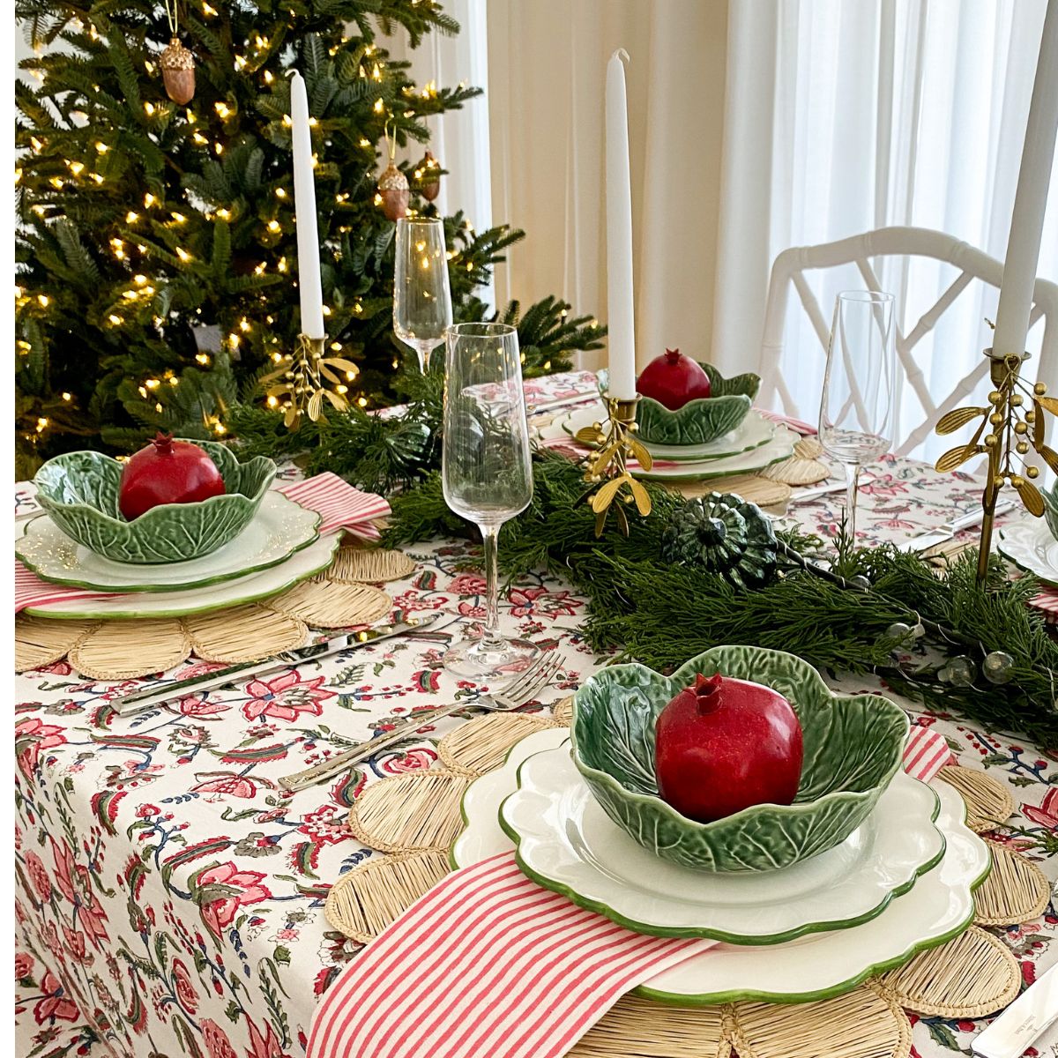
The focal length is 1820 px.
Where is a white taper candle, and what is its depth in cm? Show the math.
Position in the image: (619, 238)
Opposite edges: (615, 51), (622, 397)
Size in the image = sqrt((622 - 615)^2 + (397 - 51)^2) = 346 px
Real size: about 25.9 cm
Distance from the camera = focal length * real size / size in the image = 1820 * 25.9 / 346 = 136.2 cm
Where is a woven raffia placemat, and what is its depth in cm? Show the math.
Position in the image: (218, 629)
Opposite edges: (15, 666), (412, 571)
Size in the image = sqrt((412 - 15)^2 + (666 - 571)^2) = 408 px
Real size: about 29.3 cm
Distance from the camera = focal length * real size / size in the image = 1820 * 29.3 / 408 = 130.7 cm
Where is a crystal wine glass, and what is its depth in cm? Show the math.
Position in the image: (486, 470)
Opposite edges: (482, 324), (492, 679)
Size in the image = sqrt((492 - 482)^2 + (679 - 324)^2) = 355 px
Real size: about 23.9 cm
Distance from the camera = focal length * real size / size in the image = 1820 * 23.9 / 355 = 122.5 cm
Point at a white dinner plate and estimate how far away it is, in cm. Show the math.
Position in the image: (793, 957)
Opposite edges: (450, 852), (958, 932)
Size in the image = sqrt((958 - 450)^2 + (932 - 852)^2) = 514 px
Real size: about 26.9 cm
Distance from the camera = focal length * real size / size in the image = 1820 * 26.9 / 514 = 95.2 cm
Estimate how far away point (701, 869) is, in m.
0.985
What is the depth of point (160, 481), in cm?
136.7
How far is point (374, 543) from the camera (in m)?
1.467
